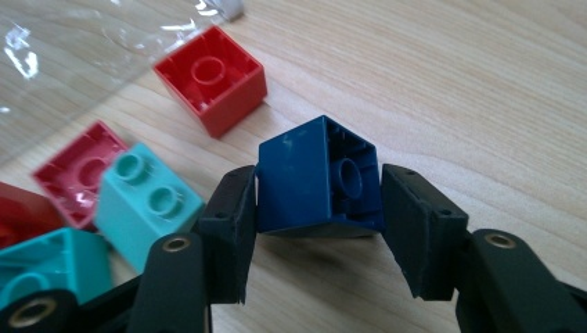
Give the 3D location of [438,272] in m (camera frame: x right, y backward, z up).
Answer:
(0.034, -0.069, -0.025)

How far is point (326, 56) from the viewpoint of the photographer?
14.4 centimetres

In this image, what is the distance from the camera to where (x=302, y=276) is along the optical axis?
0.357ft

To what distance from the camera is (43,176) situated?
0.371 feet

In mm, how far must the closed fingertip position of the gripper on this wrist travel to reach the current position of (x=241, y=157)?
35

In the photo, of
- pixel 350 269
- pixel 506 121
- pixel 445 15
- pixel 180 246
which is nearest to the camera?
pixel 180 246

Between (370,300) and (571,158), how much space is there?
10.1 cm

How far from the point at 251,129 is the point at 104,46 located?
0.091 m

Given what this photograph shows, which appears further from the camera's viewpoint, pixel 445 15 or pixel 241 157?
pixel 445 15

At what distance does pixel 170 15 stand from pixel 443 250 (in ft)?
0.538

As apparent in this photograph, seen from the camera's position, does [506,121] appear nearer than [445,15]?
Yes

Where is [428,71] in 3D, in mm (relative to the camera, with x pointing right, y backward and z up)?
(63, -139, 44)

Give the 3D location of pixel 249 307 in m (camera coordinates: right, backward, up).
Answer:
(-0.015, -0.106, -0.049)

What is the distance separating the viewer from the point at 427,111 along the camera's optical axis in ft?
0.432

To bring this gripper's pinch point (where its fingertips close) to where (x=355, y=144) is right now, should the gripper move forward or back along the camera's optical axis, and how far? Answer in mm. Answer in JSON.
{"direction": "back", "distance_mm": 19}

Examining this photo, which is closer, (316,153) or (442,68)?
(316,153)

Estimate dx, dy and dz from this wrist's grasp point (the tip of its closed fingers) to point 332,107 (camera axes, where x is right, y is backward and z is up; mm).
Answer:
(9, -21, 33)

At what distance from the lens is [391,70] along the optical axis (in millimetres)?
140

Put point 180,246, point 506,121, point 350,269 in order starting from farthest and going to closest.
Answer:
1. point 506,121
2. point 350,269
3. point 180,246

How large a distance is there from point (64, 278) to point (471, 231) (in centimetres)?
14.4

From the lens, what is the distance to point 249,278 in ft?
0.358

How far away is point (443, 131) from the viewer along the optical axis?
128 mm

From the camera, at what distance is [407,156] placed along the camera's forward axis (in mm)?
124

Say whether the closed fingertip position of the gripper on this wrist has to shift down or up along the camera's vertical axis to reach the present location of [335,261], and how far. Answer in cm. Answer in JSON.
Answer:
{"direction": "down", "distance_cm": 2.8}

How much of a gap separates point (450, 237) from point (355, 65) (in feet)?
0.323

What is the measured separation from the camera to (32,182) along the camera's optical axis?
12.5 cm

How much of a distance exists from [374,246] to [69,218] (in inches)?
4.33
